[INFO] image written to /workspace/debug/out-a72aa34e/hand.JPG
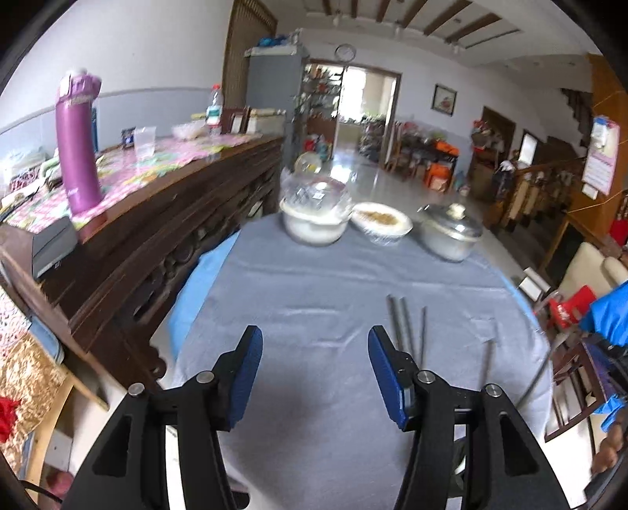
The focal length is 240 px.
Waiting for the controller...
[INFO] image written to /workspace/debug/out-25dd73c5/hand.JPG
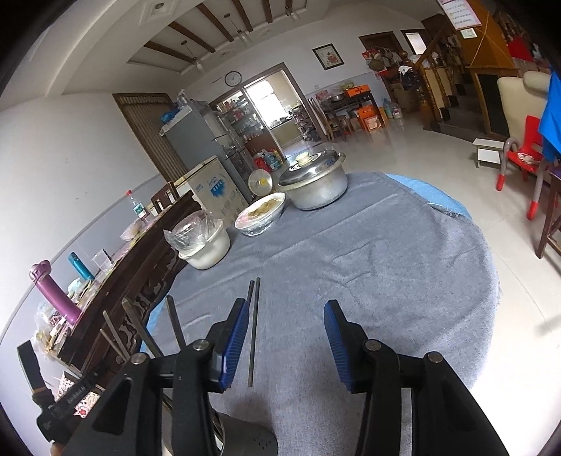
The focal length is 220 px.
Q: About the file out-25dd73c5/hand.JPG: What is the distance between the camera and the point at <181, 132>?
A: Approx. 252.6 centimetres
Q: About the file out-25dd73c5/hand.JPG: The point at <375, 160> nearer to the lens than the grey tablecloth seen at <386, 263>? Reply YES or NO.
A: NO
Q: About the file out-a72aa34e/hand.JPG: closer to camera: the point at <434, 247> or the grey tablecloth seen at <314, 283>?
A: The grey tablecloth seen at <314, 283>
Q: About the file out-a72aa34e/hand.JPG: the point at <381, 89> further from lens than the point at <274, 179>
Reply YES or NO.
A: YES
